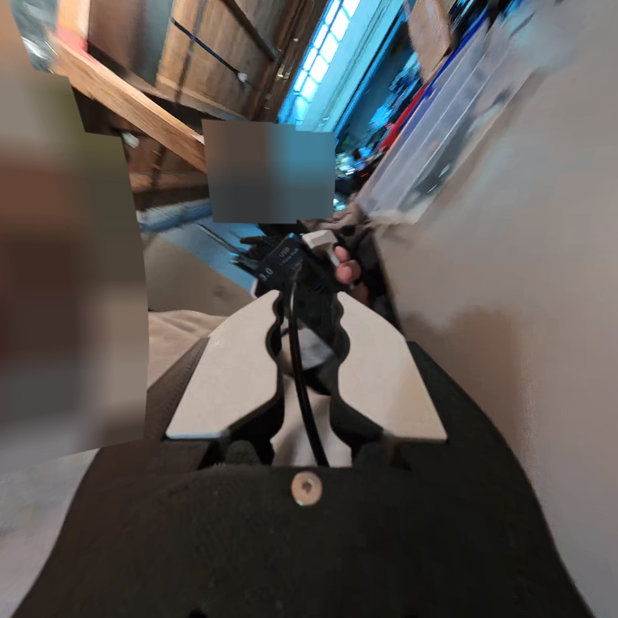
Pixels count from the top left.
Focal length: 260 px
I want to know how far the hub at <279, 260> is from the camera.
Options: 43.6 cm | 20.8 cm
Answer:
20.8 cm
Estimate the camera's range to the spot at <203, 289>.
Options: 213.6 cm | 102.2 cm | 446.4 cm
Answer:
446.4 cm
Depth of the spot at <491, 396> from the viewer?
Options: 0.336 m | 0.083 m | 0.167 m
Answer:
0.167 m
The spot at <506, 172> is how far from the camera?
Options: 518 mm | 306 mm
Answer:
306 mm
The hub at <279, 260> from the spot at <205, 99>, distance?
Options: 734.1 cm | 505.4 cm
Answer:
505.4 cm
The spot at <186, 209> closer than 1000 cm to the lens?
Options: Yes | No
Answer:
Yes
